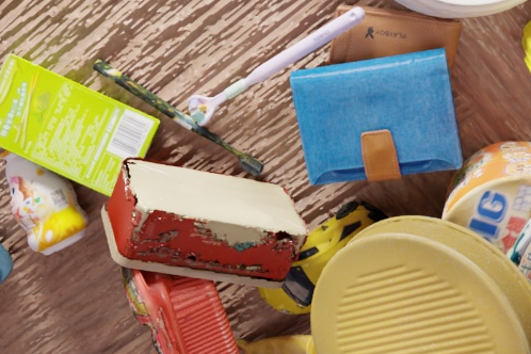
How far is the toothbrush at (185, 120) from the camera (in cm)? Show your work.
Edges: (95, 61), (263, 173)
Physical span across the view ≈ 18.6 cm
Span in pixels = √((263 - 95)² + (173 - 61)²) = 202 px
Focal length ≈ 980 px
Distance = focal length × physical span / span in pixels = 980 × 18.6 / 202 = 90.2 cm
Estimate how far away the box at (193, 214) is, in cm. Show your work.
Edges: (103, 206), (303, 242)
Physical span across the view ≈ 18.0 cm
Span in pixels = √((303 - 103)² + (242 - 206)²) = 203 px
Distance = focal length × physical span / span in pixels = 980 × 18.0 / 203 = 86.9 cm
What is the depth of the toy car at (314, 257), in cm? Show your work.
Edges: (369, 204), (275, 310)
Physical span across the view ≈ 13.3 cm
Span in pixels = √((369 - 275)² + (310 - 204)²) = 142 px
Distance = focal length × physical span / span in pixels = 980 × 13.3 / 142 = 91.8 cm
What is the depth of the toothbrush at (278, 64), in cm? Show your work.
Edges: (189, 117), (355, 6)
Physical span across the view ≈ 17.4 cm
Span in pixels = √((355 - 189)² + (117 - 6)²) = 200 px
Distance = focal length × physical span / span in pixels = 980 × 17.4 / 200 = 85.3 cm
